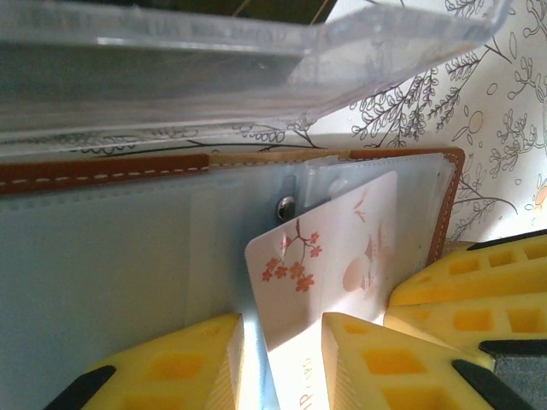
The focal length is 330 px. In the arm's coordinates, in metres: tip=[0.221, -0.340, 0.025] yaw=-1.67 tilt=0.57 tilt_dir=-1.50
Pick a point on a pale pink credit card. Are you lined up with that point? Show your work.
Pale pink credit card: pixel (323, 262)
Where the gripper would land: (282, 327)
Error right in the picture ≈ 0.013 m
Error up in the picture ≈ 0.017 m
Picture right, in the arm's axes = (cos(yaw), sin(yaw)) = (cos(-1.67), sin(-1.67)) = (-0.099, -0.995)
Picture up, in the arm's axes = (-sin(yaw), cos(yaw)) = (0.995, -0.099)
Move = error right × picture right + error up × picture up = 0.013 × (-0.099, -0.995) + 0.017 × (0.995, -0.099) = (0.016, -0.015) m
Target = tip + move = (0.221, -0.340) + (0.016, -0.015) = (0.237, -0.355) m
Length of the move = √(0.016² + (-0.015)²) = 0.022 m
Lined up (within 0.02 m)? 0.022 ≥ 0.02, so no
